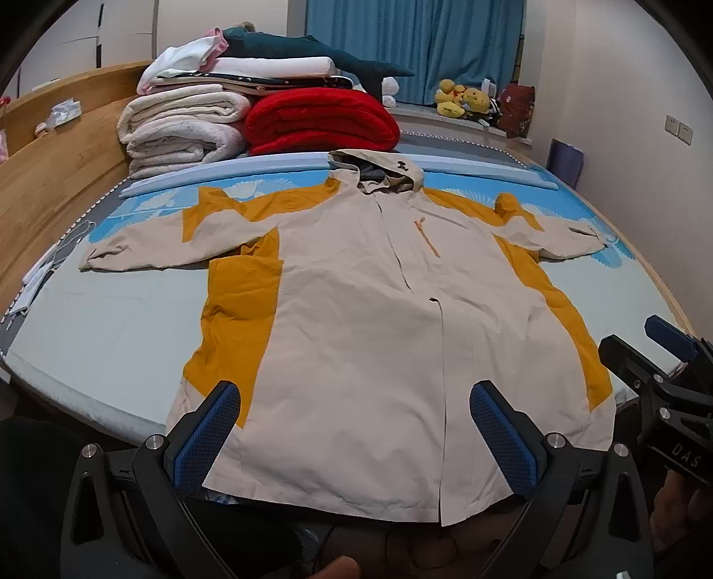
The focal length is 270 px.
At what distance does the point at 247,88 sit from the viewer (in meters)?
0.743

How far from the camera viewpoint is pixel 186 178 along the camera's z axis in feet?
2.383

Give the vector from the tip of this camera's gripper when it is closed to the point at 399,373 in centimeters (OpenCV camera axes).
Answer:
(4.7, 4.0, 15.1)

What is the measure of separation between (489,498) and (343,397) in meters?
0.201

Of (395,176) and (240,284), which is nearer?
(240,284)

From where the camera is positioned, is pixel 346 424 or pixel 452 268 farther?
pixel 452 268

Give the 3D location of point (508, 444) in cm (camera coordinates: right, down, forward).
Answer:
(5.2, 4.9, 7.4)

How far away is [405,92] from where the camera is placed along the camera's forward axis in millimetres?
1584

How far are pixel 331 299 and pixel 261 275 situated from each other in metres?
0.104

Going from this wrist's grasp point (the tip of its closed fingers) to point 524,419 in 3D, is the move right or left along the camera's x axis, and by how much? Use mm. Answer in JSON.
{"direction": "right", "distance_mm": 60}

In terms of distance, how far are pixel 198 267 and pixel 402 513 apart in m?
0.486

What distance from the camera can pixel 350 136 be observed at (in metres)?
0.864

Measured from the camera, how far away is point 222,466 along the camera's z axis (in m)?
0.221

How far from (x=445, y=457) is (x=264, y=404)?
19.2 centimetres

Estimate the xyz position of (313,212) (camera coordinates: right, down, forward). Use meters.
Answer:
(-0.086, -0.182, 0.530)

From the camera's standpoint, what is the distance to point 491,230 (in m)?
0.562

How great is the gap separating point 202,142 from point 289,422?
3.310ft

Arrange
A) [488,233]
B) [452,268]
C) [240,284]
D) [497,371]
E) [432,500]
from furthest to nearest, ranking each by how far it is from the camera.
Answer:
1. [488,233]
2. [452,268]
3. [240,284]
4. [497,371]
5. [432,500]

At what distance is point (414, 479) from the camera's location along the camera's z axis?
22.5 centimetres

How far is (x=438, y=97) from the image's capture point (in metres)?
1.235

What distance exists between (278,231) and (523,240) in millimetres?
514

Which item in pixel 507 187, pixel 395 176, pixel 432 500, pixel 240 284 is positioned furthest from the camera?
pixel 507 187

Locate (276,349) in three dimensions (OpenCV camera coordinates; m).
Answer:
(-0.090, 0.054, 0.301)

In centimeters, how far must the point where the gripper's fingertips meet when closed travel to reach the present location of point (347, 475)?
16.3

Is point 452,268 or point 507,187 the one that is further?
point 507,187

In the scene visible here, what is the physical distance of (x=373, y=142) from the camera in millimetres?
886

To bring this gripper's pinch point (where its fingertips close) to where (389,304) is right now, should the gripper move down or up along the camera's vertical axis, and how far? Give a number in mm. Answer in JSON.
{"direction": "up", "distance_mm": 32}
